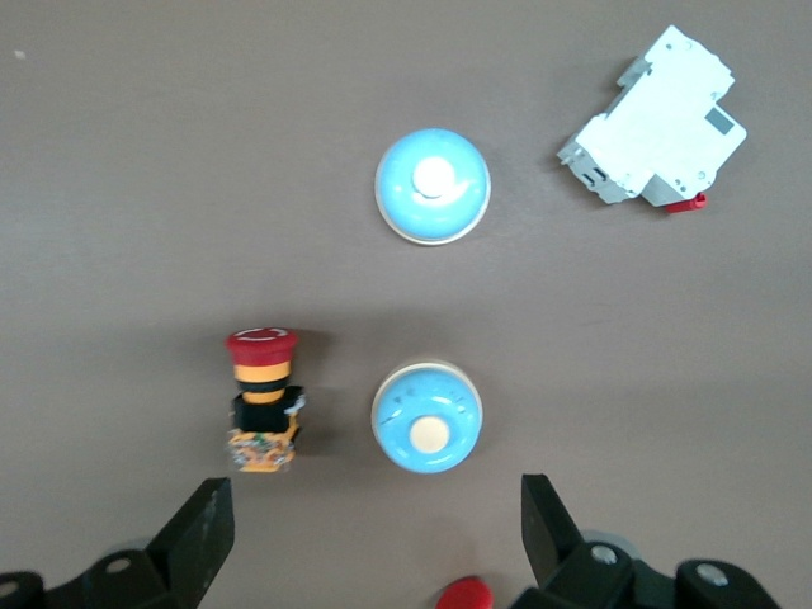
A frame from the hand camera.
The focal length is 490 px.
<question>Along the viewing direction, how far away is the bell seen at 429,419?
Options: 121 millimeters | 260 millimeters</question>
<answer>260 millimeters</answer>
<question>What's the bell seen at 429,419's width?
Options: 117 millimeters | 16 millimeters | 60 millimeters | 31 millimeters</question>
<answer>60 millimeters</answer>
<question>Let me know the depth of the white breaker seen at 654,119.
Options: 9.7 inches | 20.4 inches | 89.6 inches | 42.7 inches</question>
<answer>9.7 inches</answer>
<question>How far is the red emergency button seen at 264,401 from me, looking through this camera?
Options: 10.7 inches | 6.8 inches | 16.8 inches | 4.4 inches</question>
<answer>10.7 inches</answer>
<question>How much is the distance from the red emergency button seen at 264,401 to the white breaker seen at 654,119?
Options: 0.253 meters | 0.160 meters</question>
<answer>0.253 meters</answer>
